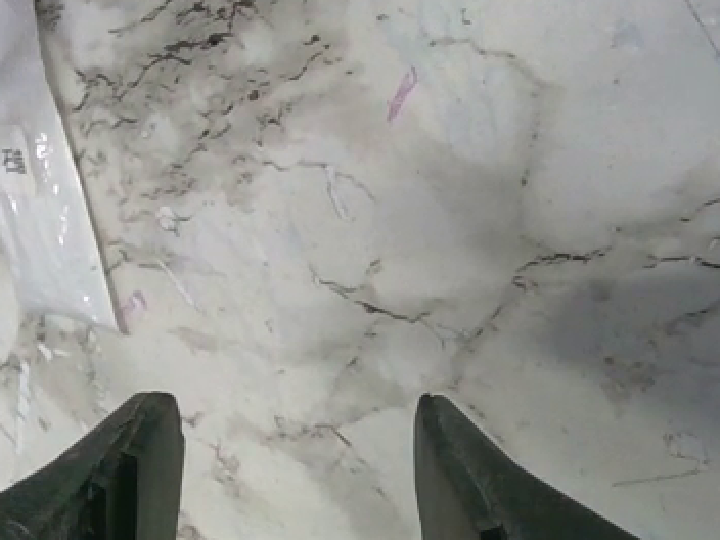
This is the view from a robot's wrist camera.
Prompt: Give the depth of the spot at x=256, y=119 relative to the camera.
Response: 7 in

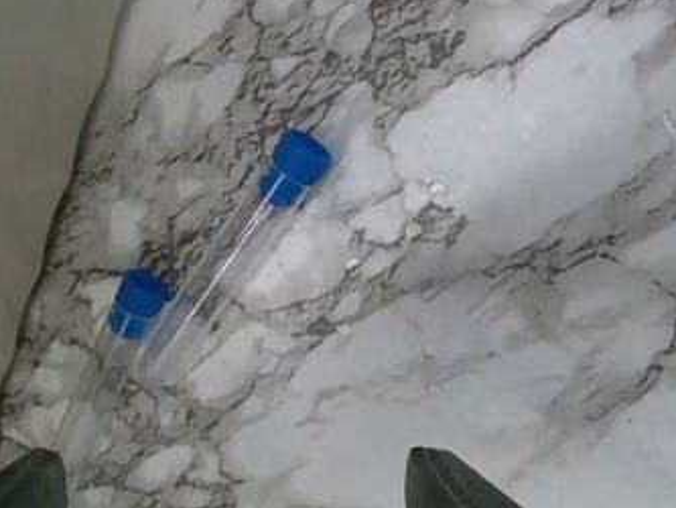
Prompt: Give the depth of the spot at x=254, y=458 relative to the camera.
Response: 10 in

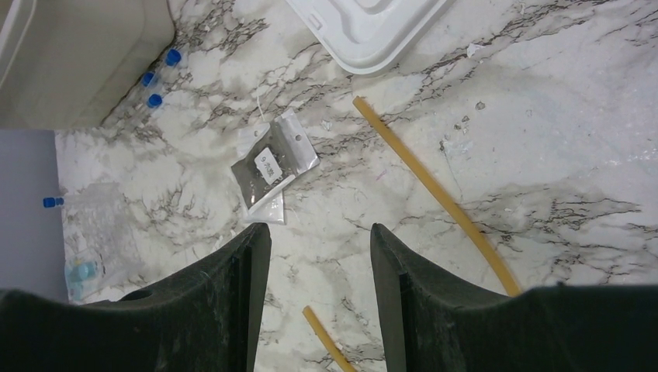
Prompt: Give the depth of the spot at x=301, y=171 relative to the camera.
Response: 11 in

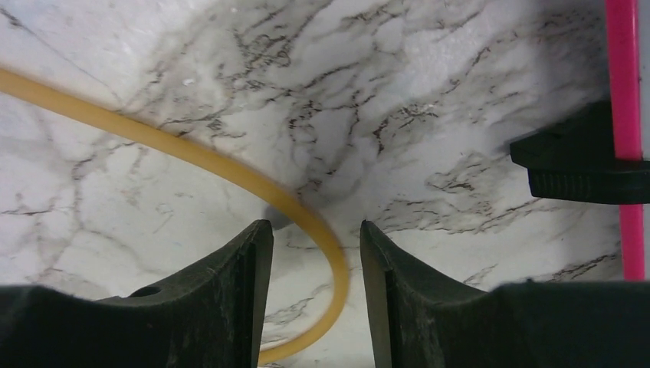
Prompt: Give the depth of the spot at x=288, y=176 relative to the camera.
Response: 6 in

